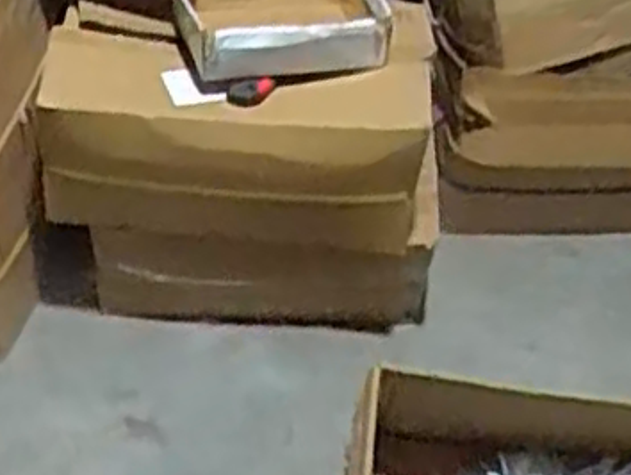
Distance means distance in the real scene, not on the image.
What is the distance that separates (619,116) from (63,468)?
846mm

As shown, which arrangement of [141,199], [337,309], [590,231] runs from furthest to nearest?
[590,231], [337,309], [141,199]

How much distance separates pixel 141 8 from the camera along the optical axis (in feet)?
4.153

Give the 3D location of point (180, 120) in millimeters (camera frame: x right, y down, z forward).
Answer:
(-148, -129, 1203)

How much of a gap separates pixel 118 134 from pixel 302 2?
289 mm

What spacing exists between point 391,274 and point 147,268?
0.308 metres

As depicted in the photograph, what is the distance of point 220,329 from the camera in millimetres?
1457

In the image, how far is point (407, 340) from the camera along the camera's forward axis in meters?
1.482

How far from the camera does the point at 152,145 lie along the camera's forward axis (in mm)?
1195

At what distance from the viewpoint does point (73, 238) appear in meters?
1.333

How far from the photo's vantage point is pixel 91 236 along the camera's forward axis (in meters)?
1.324

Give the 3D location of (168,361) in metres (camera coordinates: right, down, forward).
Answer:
(-0.193, 0.163, 1.432)

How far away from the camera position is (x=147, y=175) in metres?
1.228

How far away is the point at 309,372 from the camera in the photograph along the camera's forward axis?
1.414 meters

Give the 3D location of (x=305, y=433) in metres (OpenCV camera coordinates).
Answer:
(-0.012, 0.244, 1.368)

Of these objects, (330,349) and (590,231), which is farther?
(590,231)

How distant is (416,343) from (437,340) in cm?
3.6

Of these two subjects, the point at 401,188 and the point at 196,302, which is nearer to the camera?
the point at 401,188

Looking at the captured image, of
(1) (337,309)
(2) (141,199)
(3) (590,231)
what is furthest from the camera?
(3) (590,231)

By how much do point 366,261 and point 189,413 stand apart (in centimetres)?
29.6

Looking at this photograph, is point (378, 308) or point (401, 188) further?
point (378, 308)

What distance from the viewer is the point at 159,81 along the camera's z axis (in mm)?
1282
